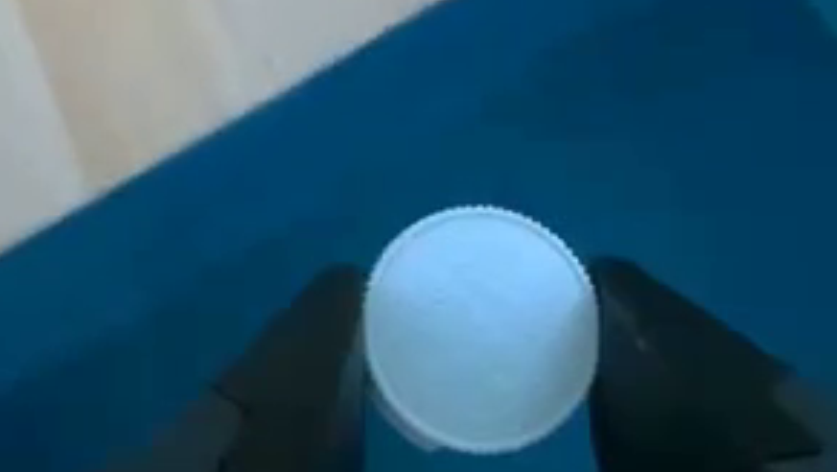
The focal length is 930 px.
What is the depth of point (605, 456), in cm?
8.2
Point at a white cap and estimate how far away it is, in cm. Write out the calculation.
Pixel: (478, 332)
Endpoints: (471, 209), (489, 453)
Span in the image = sqrt((489 - 471)**2 + (453 - 209)**2) = 245 px
Physical span ~ 2.6 cm
Depth = focal length * physical span / span in the image = 930 * 2.6 / 245 = 9.9 cm
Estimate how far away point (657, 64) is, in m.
0.235
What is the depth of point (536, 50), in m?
0.226
